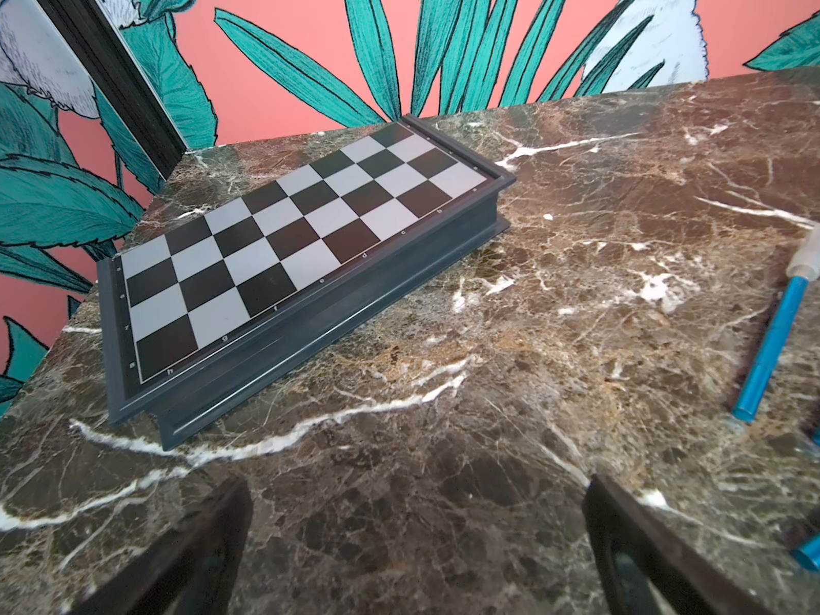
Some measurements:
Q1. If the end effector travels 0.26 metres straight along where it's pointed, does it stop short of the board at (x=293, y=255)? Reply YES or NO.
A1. NO.

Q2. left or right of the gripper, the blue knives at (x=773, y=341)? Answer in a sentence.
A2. The blue knives at (x=773, y=341) is positioned to the gripper's right.

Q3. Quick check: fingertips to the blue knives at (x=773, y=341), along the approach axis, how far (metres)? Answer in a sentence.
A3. Moving straight along its axis, the tool tip reaches the level of the blue knives at (x=773, y=341) after 0.081 metres.

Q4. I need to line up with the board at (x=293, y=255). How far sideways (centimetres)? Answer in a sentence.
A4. The side-to-side move that centers the gripper on the board at (x=293, y=255) is 7.2 centimetres to the left.

